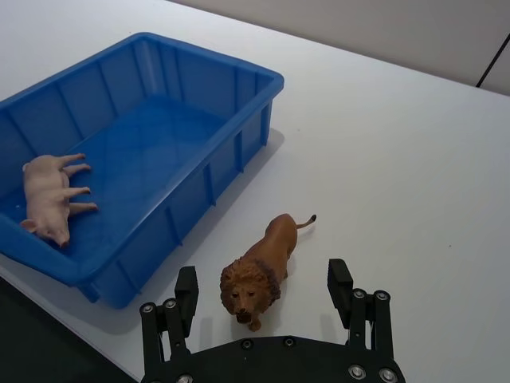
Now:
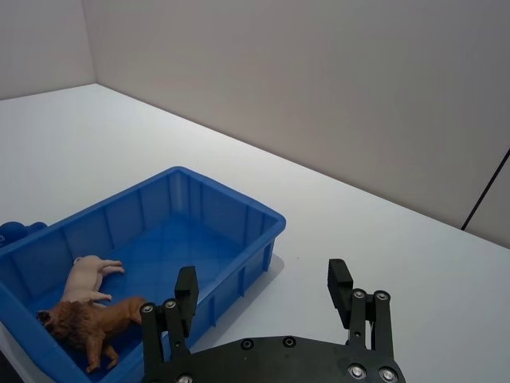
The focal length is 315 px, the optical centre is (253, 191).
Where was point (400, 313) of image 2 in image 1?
[416, 174]
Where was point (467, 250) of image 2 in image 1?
[483, 106]
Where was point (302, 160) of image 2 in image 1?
[291, 28]
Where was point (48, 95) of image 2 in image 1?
out of view
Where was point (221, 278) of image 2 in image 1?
[214, 145]
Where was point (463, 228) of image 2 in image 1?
[478, 85]
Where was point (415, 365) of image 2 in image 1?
[436, 220]
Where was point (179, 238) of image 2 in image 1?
[159, 121]
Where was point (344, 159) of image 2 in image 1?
[342, 19]
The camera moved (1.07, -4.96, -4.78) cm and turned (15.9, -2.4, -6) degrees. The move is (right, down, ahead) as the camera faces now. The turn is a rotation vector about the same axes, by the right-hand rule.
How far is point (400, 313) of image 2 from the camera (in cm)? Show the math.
Match in image 1: (416, 174)
Lens distortion: small
With the camera's turn undone = (416, 174) rotated by (-15.9, 2.4, 6) degrees = (435, 282)
Disparity in x = 435 - 400 = 35 px
Pixels from centre = 435 - 253 = 182 px
Depth = (focal length * move right - pixels from centre * move ahead) / disparity = (315 * 1.07 - 182 * (-4.78)) / 35 = (337.05 - (-869.96)) / 35 = 1207.01 / 35 = 34.5 cm
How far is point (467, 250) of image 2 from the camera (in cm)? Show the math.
Match in image 1: (483, 106)
Lens distortion: small
With the camera's turn undone = (483, 106) rotated by (-15.9, 2.4, 6) degrees = (501, 219)
Disparity in x = 501 - 467 = 34 px
Pixels from centre = 501 - 253 = 248 px
Depth = (focal length * move right - pixels from centre * move ahead) / disparity = (315 * 1.07 - 248 * (-4.78)) / 34 = (337.05 - (-1185.44)) / 34 = 1522.49 / 34 = 44.8 cm
